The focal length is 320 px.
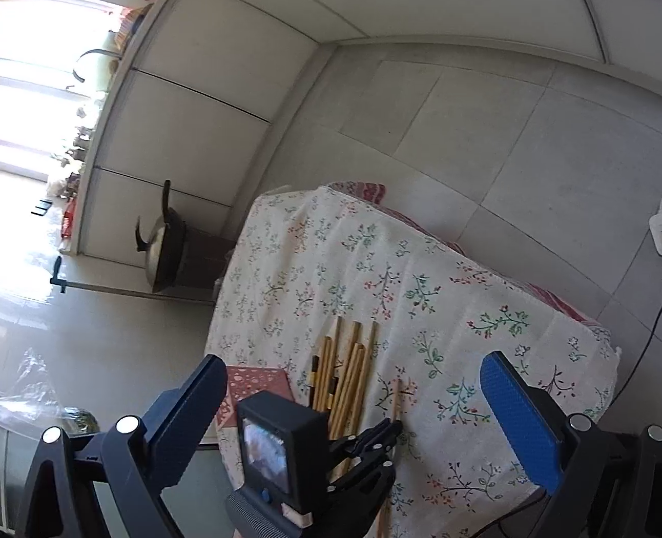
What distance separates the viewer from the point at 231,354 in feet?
1.974

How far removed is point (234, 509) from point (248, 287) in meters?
0.442

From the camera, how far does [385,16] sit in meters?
0.616

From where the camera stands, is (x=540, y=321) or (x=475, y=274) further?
(x=475, y=274)

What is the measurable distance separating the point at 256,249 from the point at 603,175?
2.101 ft

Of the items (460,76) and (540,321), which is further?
(460,76)

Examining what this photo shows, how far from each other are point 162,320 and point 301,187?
2.423 feet

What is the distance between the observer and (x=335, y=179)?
928 mm

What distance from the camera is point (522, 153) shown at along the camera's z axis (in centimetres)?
48.1

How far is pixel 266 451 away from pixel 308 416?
0.044 meters

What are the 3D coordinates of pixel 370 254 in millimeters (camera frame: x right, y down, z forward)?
(46, -17, 364)

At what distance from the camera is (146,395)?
78.3 cm

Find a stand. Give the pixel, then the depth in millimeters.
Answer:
(205,259), 1135 millimeters

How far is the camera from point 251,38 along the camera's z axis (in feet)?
3.138

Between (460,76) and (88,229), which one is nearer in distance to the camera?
(460,76)

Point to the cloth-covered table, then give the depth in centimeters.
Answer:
(462, 290), 26.5 centimeters

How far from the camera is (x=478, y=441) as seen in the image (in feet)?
0.711

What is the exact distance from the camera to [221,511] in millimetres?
529

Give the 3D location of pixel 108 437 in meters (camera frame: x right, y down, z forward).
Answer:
(-0.059, 0.043, 0.059)
